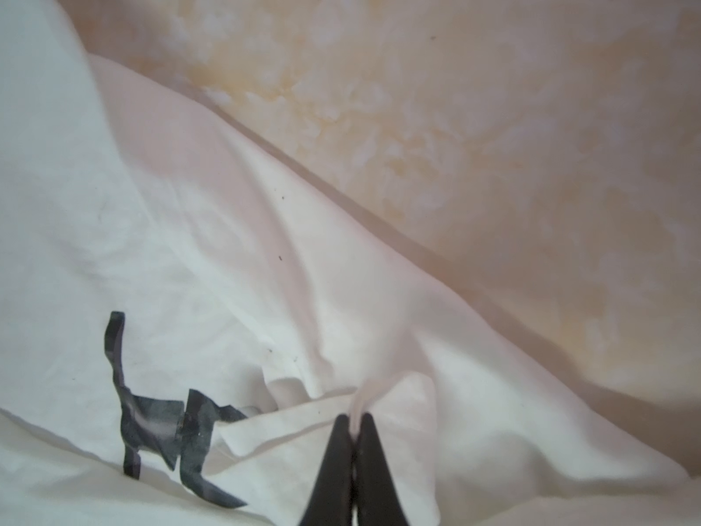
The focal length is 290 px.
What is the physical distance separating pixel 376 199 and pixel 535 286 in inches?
3.15

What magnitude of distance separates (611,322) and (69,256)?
0.279 m

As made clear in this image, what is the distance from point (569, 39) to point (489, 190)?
0.202ft

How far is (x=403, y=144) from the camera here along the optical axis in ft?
0.434

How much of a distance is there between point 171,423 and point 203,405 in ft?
0.085

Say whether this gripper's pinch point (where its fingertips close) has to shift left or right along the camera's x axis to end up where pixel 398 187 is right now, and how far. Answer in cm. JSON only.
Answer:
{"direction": "right", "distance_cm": 2.3}

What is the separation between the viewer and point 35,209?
6.59 inches

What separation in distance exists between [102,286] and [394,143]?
0.176 m

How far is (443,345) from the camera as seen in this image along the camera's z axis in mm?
132

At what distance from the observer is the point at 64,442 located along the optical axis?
0.620 ft

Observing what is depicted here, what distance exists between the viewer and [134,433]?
179 millimetres

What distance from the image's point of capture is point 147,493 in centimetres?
17.6

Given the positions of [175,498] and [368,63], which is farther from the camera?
[175,498]

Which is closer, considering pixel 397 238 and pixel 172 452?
pixel 397 238

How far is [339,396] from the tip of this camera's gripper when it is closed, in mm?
49

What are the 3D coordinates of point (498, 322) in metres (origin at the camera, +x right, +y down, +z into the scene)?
(0.069, 0.026, 0.136)

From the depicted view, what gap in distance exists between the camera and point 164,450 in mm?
176

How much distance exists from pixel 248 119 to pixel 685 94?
18.2 centimetres

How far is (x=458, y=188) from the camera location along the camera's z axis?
13.1 cm

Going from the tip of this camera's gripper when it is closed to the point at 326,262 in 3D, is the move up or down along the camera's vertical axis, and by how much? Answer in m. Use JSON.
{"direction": "up", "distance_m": 0.050}

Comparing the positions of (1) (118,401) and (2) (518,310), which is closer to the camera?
(2) (518,310)

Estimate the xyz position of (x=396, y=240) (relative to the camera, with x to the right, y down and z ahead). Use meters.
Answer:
(0.022, -0.010, 0.138)

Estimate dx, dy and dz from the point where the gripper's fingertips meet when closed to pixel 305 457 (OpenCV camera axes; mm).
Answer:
(-20, 34, 42)

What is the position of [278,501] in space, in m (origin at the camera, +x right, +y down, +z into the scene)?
(-0.034, 0.105, 0.140)

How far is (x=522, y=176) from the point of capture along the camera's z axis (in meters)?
0.127
